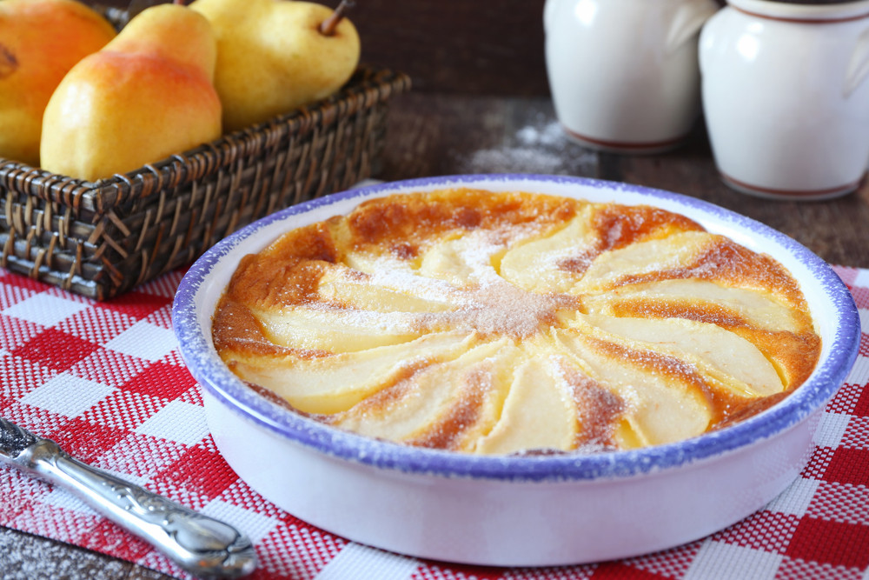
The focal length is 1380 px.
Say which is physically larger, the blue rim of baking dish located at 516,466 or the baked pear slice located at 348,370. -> The blue rim of baking dish
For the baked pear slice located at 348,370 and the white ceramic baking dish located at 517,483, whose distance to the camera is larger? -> The baked pear slice
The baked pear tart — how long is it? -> 24.0 cm
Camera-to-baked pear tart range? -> 55.0 cm
